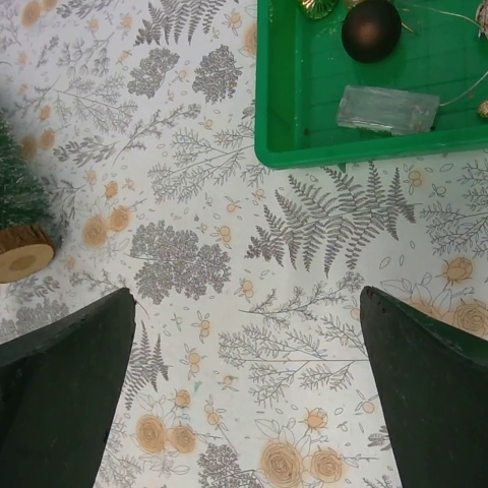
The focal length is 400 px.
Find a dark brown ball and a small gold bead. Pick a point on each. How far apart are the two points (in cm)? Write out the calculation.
Dark brown ball: at (371, 28), depth ≈ 31.4 cm
Small gold bead: at (487, 108), depth ≈ 29.9 cm
Difference across the image ≈ 10.8 cm
Depth difference = 31.4 − 29.9 = 1.5 cm
Straight-line distance = √(difference across the image² + depth difference²) = √(10.8² + 1.5²) = 10.9 cm
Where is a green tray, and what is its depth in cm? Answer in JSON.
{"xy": [266, 112], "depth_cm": 32.5}
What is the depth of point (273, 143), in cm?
33.3
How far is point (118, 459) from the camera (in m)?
0.43
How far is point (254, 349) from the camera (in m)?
0.38
